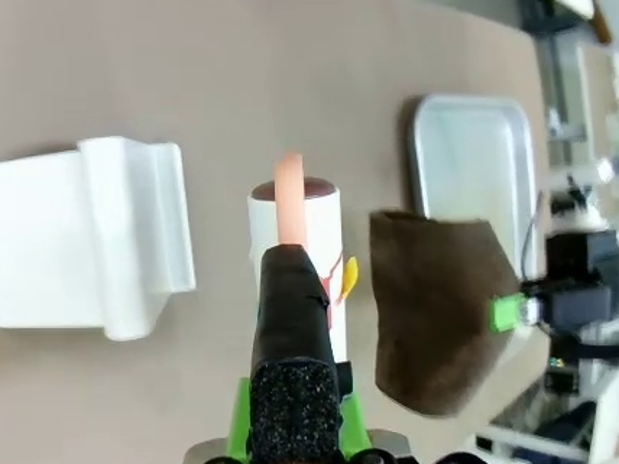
**Looking at this photo, is the point at (195, 123) or the point at (599, 155) farther from where the picture was taken?**
the point at (599, 155)

**Looking at this photo, is the point at (521, 12) or the point at (127, 172) farther from where the picture was taken?**
the point at (521, 12)

**Looking at this photo, is the point at (112, 385) or the point at (570, 461) farther from where the picture was taken?**
the point at (570, 461)

**Could you estimate how far the point at (504, 48) is from the camera? Answer in inches.**
30.2 inches

**How far does the point at (127, 172) sit from the point at (570, 461)? Answer in inches.**
94.2 inches

